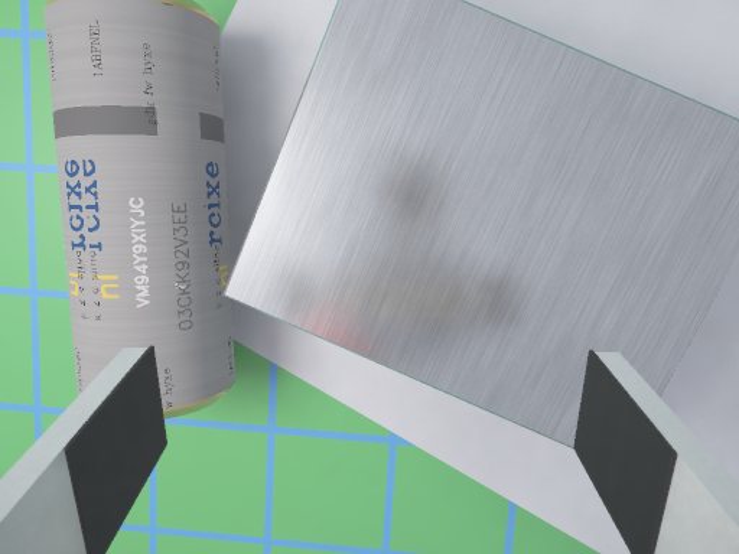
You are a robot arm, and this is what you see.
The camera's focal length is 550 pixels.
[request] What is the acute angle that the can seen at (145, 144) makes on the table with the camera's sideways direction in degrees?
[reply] about 90 degrees
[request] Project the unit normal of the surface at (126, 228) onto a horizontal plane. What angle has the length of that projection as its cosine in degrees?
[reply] about 79 degrees
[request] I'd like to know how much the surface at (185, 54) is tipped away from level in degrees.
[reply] about 56 degrees
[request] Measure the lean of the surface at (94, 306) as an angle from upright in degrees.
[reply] about 74 degrees
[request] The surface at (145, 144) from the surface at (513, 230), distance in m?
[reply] about 0.112m
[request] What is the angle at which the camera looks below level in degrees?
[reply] about 81 degrees
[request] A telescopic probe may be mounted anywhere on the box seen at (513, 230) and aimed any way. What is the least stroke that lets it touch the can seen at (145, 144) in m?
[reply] about 0.007m
